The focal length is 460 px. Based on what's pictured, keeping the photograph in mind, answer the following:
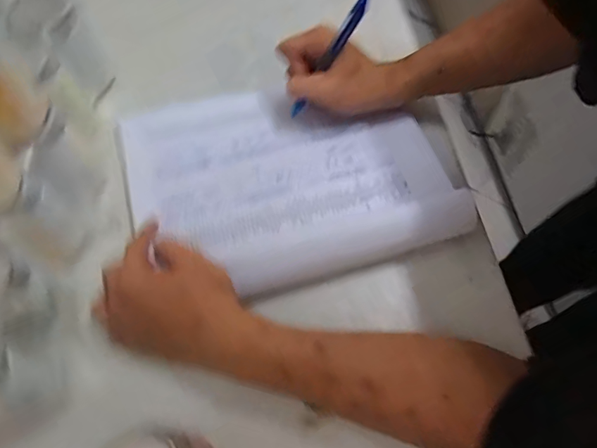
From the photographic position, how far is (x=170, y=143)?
47.0cm

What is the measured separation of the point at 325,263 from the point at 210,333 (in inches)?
4.99

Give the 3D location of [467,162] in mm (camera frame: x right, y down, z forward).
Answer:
(528, -190, 1402)

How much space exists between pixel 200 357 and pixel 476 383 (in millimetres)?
200

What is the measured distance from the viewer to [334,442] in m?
0.36

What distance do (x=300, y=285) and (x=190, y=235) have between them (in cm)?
10.7

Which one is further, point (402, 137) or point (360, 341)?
point (402, 137)

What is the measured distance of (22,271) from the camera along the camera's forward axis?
1.102ft

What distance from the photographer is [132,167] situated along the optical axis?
45.0cm

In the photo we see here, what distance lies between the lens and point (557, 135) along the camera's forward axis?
1200mm

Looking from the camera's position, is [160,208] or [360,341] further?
[160,208]

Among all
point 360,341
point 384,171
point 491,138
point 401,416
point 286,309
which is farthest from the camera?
point 491,138

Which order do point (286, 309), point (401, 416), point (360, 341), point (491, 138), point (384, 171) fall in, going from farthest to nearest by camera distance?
1. point (491, 138)
2. point (384, 171)
3. point (286, 309)
4. point (360, 341)
5. point (401, 416)

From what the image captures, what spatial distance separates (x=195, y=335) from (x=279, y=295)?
93 mm

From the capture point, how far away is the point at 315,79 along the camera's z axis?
1.453ft

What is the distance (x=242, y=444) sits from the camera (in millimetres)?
354

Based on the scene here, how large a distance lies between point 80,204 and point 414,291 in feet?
1.03

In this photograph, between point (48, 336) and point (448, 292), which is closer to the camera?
point (48, 336)

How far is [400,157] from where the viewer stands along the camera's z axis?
1.499 ft

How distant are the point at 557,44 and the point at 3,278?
1.687ft

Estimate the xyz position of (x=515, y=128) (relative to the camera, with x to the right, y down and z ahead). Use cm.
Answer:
(62.5, -27.5, 129.0)

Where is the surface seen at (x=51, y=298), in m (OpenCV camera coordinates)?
(-0.187, 0.057, 0.361)

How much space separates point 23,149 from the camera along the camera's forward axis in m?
0.38
